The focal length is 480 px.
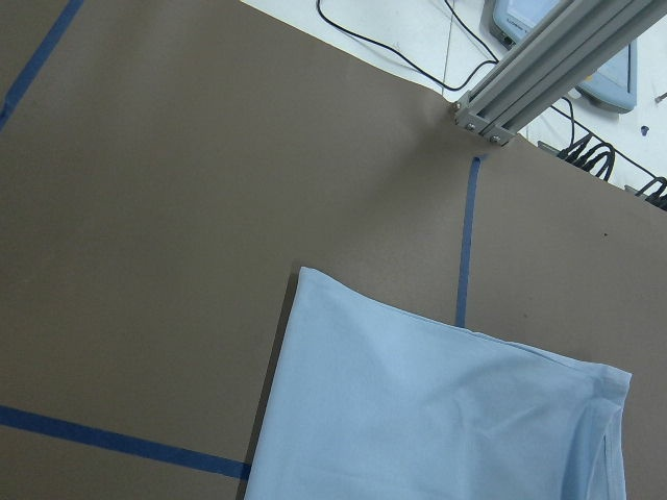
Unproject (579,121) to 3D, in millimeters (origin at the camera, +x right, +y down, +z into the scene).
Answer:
(409, -219, 806)

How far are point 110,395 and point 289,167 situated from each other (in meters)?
0.227

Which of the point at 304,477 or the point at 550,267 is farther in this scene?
the point at 550,267

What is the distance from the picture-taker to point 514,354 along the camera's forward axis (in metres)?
0.445

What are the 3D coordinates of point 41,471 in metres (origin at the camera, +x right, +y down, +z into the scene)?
(-0.173, 0.129, 0.284)

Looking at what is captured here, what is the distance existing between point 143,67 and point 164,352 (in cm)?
23.9

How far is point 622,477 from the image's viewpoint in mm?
441

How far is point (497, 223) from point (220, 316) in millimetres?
299

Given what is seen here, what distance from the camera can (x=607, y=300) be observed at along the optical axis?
52.0 centimetres

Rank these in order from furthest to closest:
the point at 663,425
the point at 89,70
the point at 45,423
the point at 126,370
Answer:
the point at 663,425
the point at 89,70
the point at 126,370
the point at 45,423

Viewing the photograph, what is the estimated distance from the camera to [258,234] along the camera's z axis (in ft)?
1.286

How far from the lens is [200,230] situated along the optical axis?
0.374 meters

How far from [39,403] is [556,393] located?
415 millimetres

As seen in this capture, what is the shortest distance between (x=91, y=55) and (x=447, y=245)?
0.348 metres

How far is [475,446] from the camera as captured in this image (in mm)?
397

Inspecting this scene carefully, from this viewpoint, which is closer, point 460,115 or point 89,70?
point 89,70

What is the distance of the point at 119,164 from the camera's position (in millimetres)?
368

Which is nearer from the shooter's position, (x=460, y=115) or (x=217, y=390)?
(x=217, y=390)

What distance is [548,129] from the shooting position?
0.764 metres

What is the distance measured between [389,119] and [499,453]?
326mm

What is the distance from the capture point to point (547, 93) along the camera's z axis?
1.529ft

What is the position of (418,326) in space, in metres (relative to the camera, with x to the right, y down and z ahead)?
(0.073, 0.064, 0.418)

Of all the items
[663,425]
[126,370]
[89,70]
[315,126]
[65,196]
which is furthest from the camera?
[663,425]
